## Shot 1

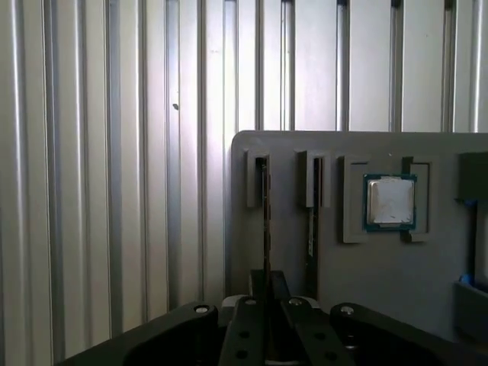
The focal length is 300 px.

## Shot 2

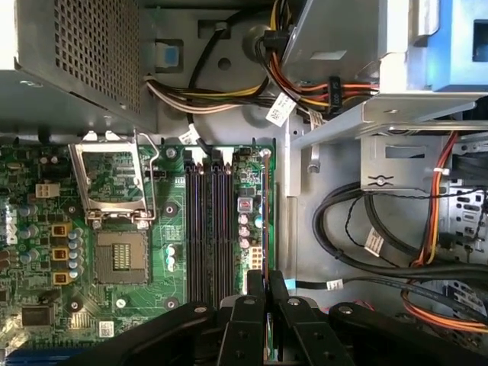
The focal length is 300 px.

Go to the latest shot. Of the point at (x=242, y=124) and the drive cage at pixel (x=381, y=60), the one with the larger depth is the point at (x=242, y=124).
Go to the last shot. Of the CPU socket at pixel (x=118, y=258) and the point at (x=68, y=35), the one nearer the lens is the point at (x=68, y=35).
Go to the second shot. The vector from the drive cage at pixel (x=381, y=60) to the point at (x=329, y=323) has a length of 9 cm.
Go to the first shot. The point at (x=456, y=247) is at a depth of 21 cm.
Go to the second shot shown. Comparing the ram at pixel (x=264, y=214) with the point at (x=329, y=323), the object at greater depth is the ram at pixel (x=264, y=214).
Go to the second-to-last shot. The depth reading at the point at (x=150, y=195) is 21 cm.
